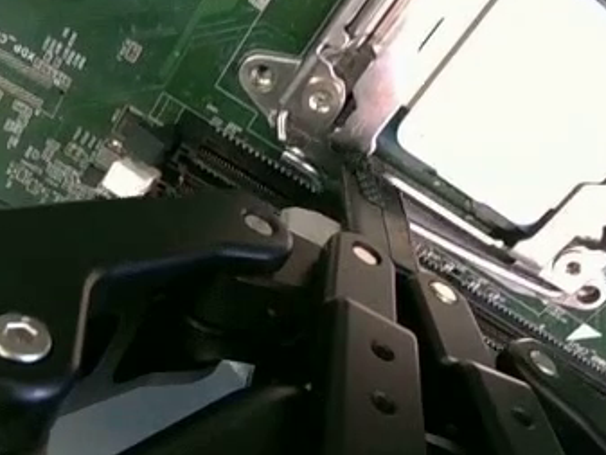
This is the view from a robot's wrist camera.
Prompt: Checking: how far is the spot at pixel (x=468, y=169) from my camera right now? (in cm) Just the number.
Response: 15.1

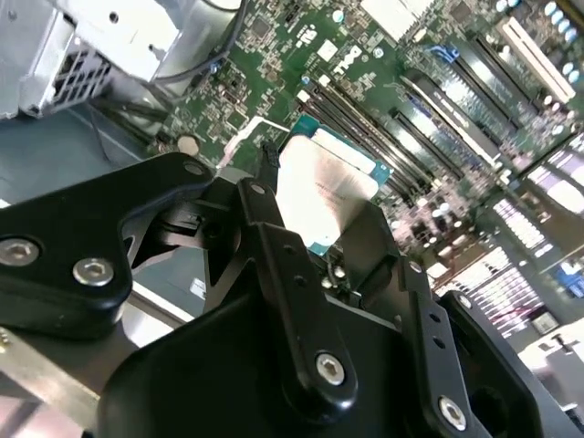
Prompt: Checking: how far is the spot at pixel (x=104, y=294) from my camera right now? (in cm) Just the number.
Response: 6.4

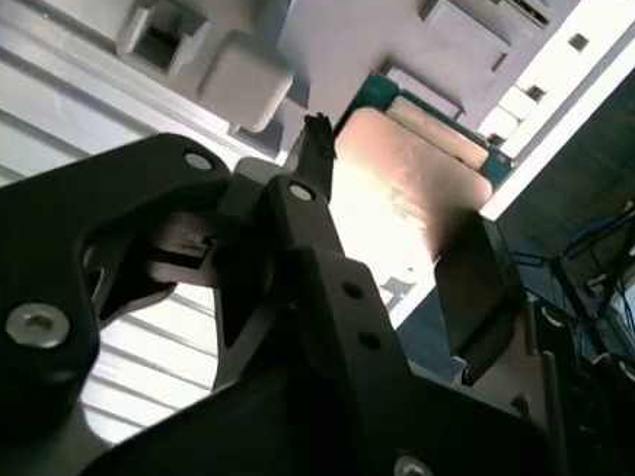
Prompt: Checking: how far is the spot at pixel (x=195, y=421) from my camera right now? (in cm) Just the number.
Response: 6.9

